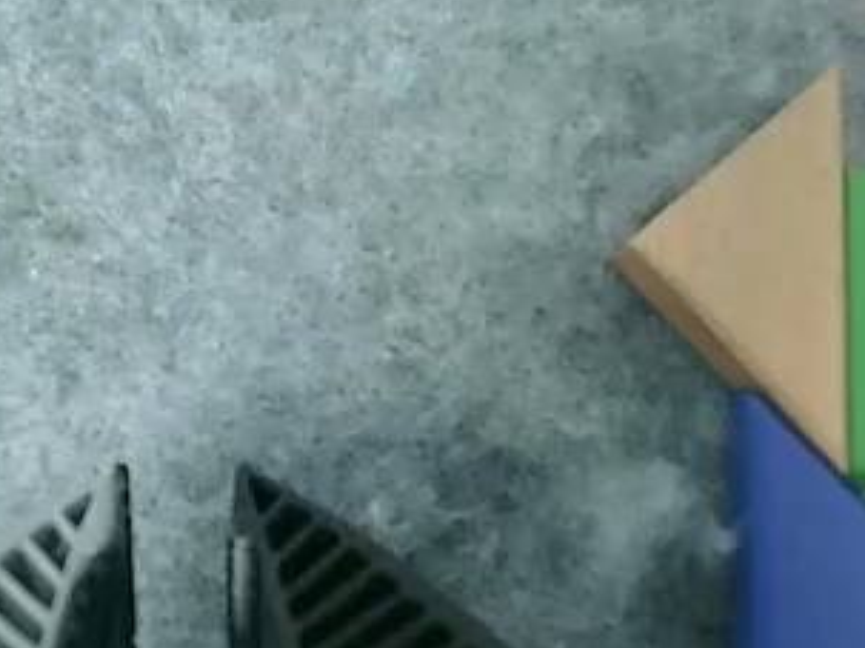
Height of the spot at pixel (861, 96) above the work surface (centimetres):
0.0
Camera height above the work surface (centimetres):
15.2
